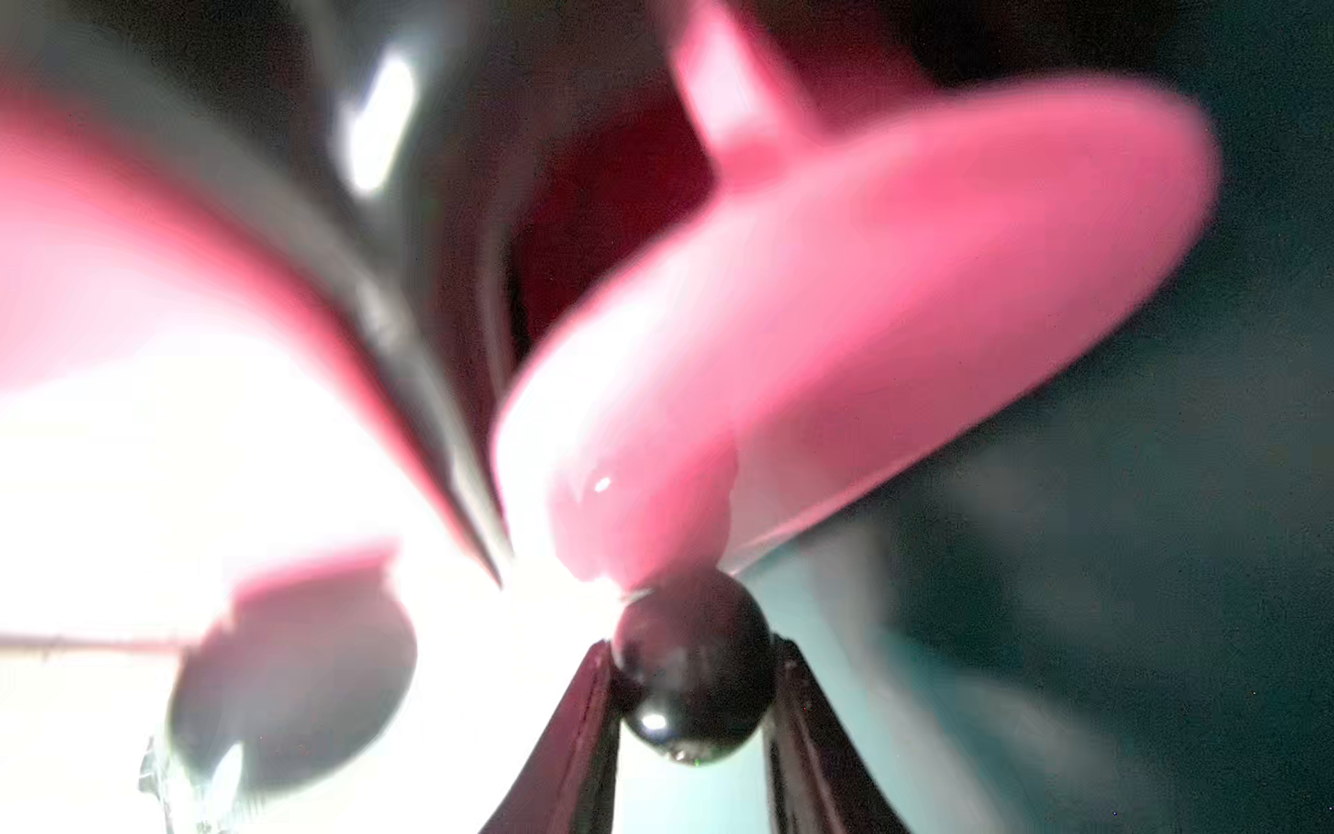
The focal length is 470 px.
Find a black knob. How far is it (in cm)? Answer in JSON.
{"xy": [692, 647], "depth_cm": 7.7}
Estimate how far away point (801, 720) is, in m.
0.066
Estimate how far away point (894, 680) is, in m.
0.091
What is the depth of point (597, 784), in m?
0.074
